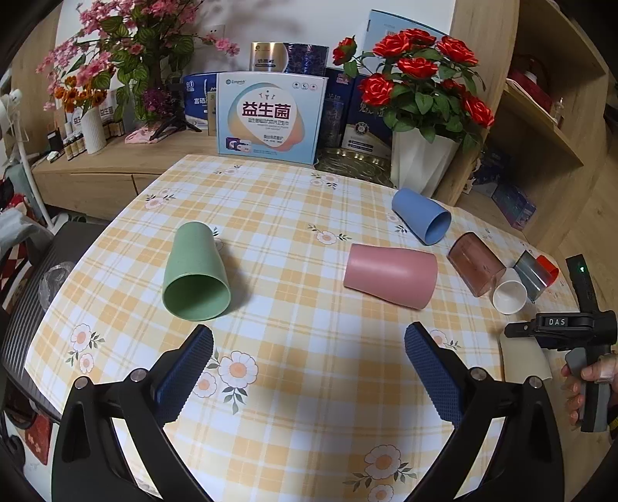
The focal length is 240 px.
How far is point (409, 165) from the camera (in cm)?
48.4
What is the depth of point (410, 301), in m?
0.253
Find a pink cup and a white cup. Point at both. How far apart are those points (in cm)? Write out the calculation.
Pink cup: at (400, 276), depth ≈ 24.6 cm
White cup: at (509, 295), depth ≈ 29.0 cm
Difference in the image plane ≈ 24.5 cm
Depth difference = 29.0 − 24.6 = 4.4 cm
Straight-line distance = √(difference in the image plane² + depth difference²) = √(24.5² + 4.4²) = 24.9 cm
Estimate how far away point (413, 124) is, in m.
0.384
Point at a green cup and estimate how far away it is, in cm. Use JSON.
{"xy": [196, 286], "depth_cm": 24.9}
